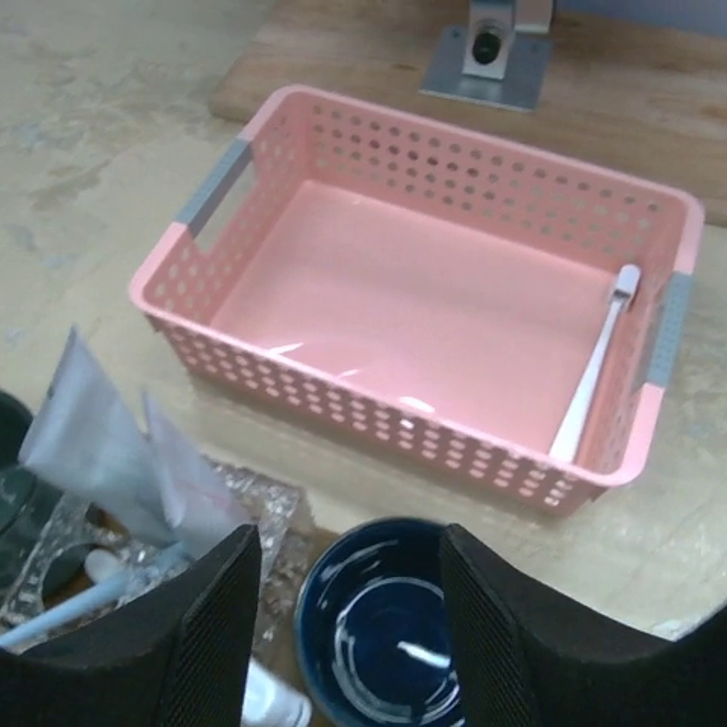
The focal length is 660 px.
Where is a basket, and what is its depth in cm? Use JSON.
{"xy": [374, 280], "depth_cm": 47.9}
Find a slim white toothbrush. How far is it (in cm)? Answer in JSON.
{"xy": [565, 435], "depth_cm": 41.1}
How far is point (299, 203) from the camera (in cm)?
51.7
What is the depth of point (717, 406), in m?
0.424
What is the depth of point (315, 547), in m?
0.380
